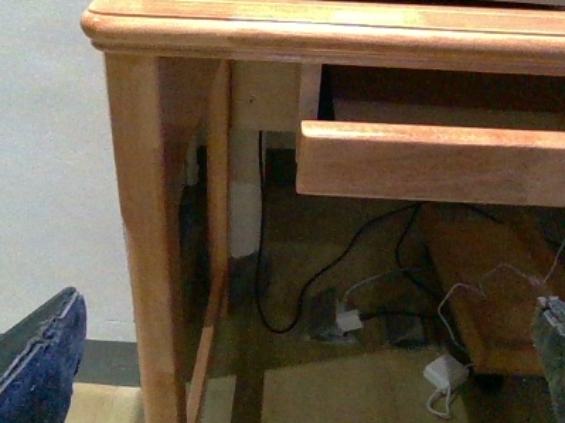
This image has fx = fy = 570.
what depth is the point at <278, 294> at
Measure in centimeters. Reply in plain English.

From the viewpoint of this photo, the point at <278, 294> is 121.2 centimeters away.

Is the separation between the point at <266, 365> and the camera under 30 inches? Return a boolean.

false

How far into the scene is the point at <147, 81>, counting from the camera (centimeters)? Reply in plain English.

The distance from the camera to the point at <147, 81> is 37.4 centimeters.

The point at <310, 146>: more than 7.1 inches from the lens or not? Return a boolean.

true

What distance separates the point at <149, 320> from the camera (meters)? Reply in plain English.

The distance between the lens and the point at <149, 320> is 0.499 meters.

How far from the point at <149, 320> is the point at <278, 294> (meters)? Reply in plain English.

Measured in 3D, the distance from the point at <278, 294> to the point at <149, 320> is 0.725 meters.

